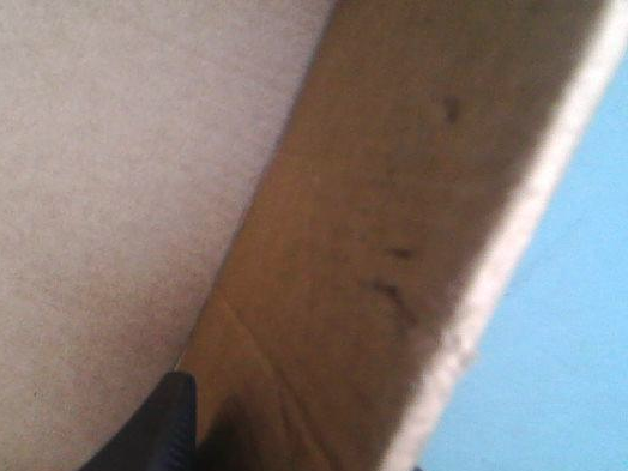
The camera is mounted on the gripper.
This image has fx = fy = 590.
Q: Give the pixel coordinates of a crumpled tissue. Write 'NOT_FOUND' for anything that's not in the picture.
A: NOT_FOUND
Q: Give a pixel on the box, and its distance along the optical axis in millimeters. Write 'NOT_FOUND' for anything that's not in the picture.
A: (293, 433), 86 millimeters
